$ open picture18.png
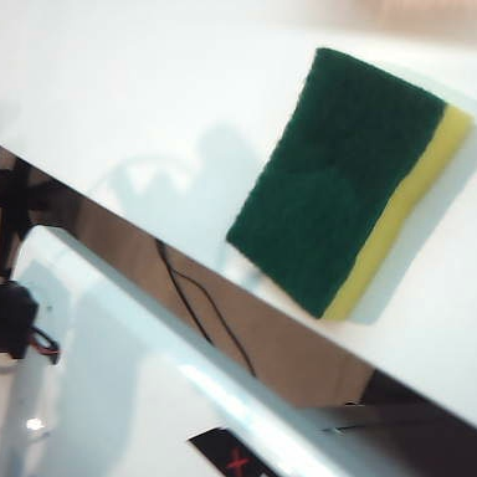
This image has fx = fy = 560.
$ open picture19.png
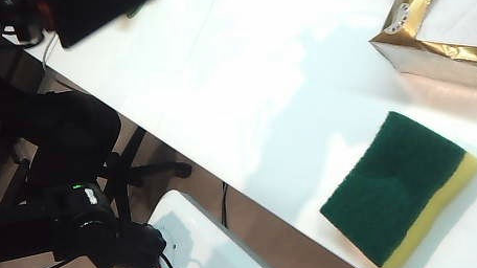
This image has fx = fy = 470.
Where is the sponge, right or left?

Right.

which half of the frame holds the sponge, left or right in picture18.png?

Right.

